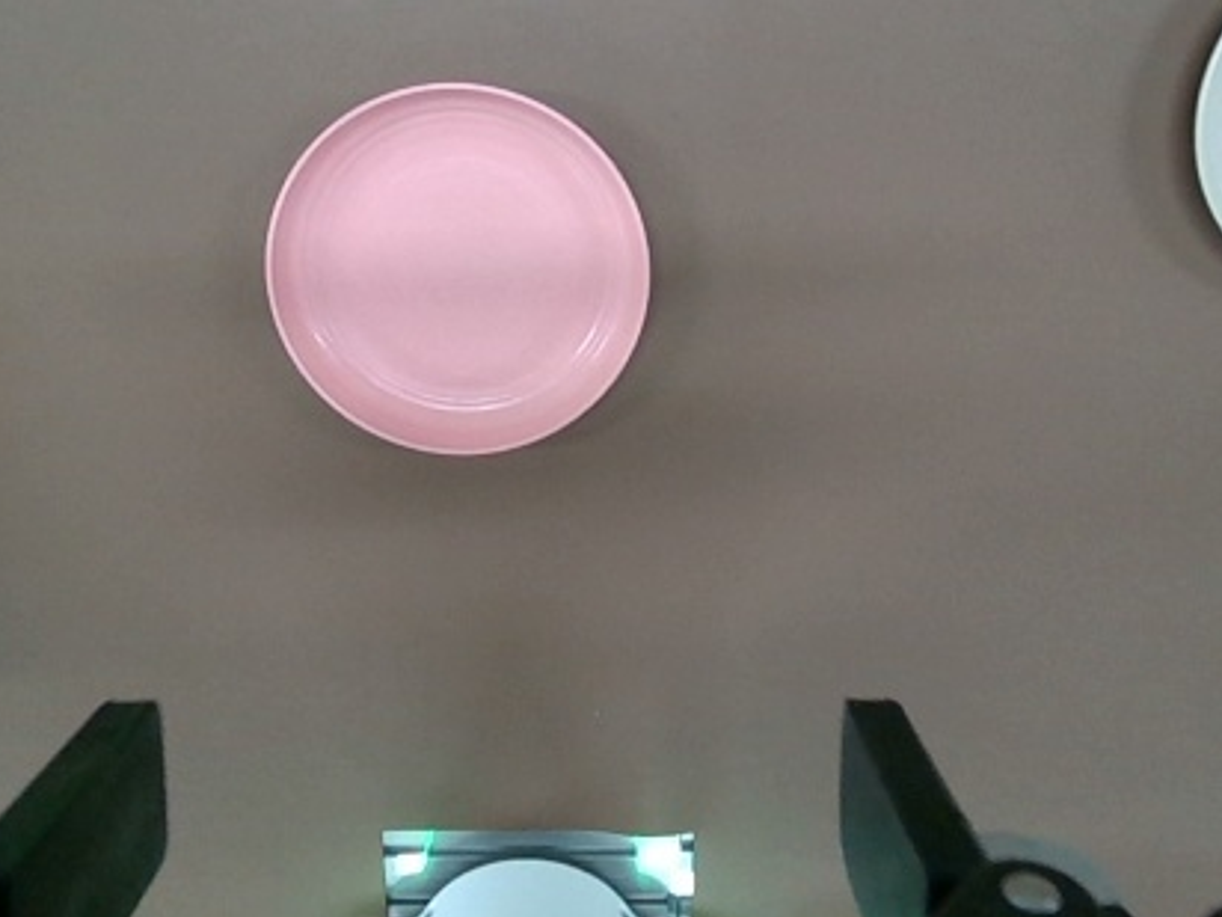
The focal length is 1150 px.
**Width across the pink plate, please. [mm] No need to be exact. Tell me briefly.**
Around 195 millimeters, I'd say.

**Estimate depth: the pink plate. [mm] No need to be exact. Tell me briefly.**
Looks like 609 millimeters.

